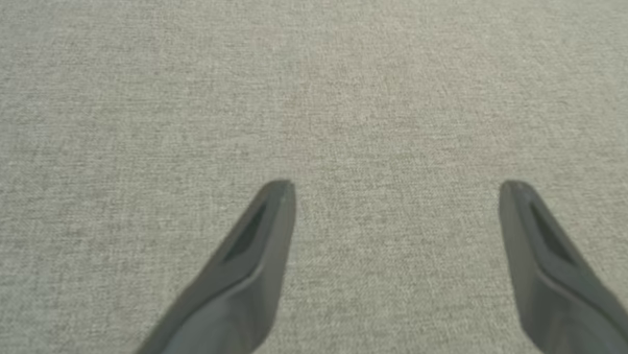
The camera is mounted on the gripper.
is point x=564, y=34 more distant from the lens than point x=370, y=287
Return a boolean.
True
Compute the depth difference, point x=620, y=13 minus point x=486, y=341. I need it in millimetres. No need to be exact.
158
Next, the distance between point x=620, y=13 and point x=421, y=64. I need it in millimetres. No need to be exact.
171
Okay, point x=32, y=273 versus point x=616, y=206: which one's closer to the camera?
point x=32, y=273
In this picture, how far from the camera is point x=421, y=64? I need it in millimetres. No need to be exact.
246
